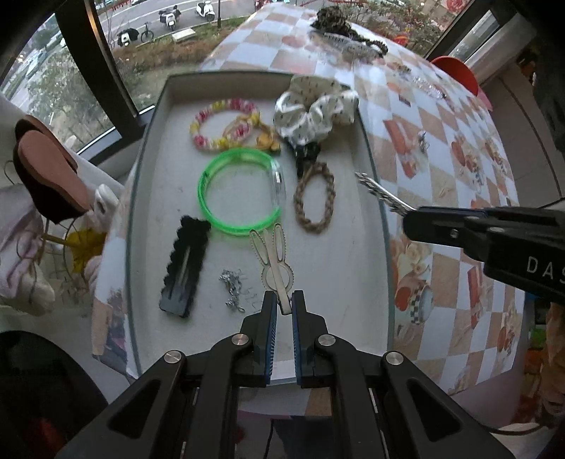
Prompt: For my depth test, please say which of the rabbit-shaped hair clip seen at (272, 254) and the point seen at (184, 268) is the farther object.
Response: The point seen at (184, 268)

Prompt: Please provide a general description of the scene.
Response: A shallow, pale tray holding several accessories, including a green ring, a scrunchie and a black clip, stands on a patterned covering beside a window. Dark gripper parts extend into the view from the bottom and the right. Parked two-wheelers are visible outside through the glass.

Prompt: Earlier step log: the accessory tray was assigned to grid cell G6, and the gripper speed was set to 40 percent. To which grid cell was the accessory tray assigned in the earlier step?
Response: The accessory tray was assigned to grid cell G6.

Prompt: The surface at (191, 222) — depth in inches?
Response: Approx. 6.6 inches

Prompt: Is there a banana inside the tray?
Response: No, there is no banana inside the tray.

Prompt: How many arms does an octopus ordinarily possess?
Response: Eight arms

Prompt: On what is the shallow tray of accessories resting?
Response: The tray is resting on a surface with a checked, printed covering.

